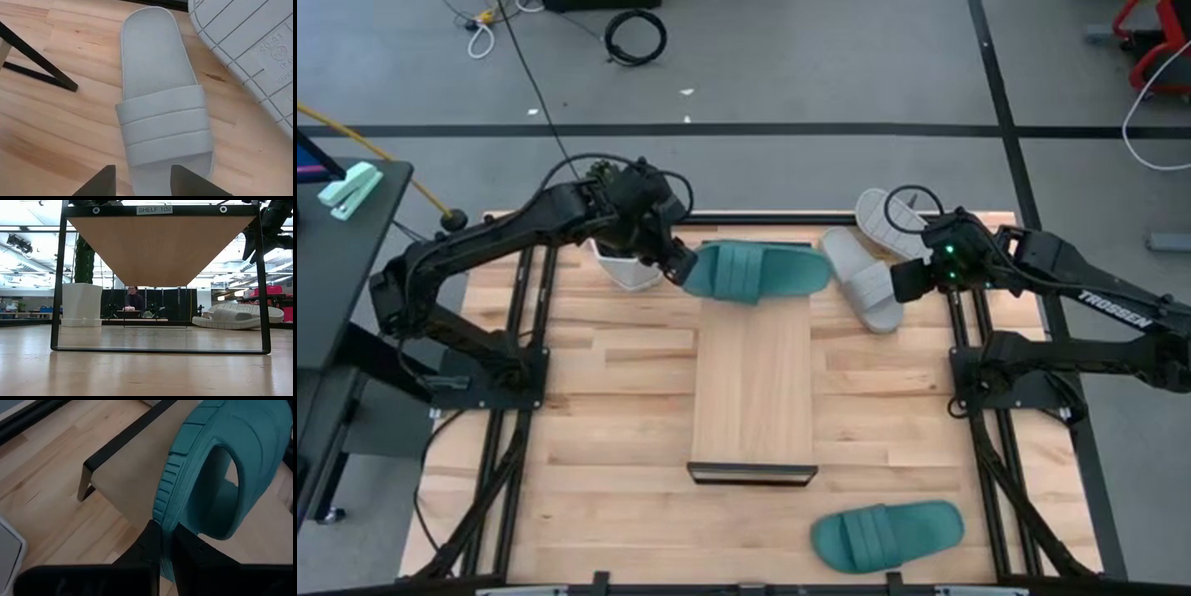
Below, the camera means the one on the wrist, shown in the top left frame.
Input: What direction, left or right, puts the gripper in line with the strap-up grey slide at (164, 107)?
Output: right
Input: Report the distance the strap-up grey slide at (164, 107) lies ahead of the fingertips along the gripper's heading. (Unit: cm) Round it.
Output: 15cm
